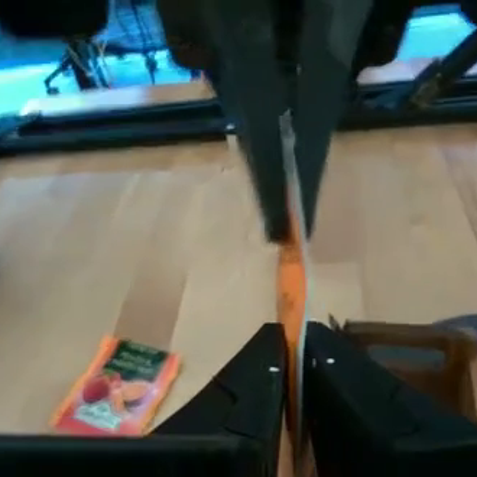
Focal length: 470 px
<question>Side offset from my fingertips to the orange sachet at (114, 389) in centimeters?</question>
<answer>left 10 cm</answer>
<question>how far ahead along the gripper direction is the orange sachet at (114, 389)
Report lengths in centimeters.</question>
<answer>17 cm</answer>
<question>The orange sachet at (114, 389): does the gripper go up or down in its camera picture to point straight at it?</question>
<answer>down</answer>
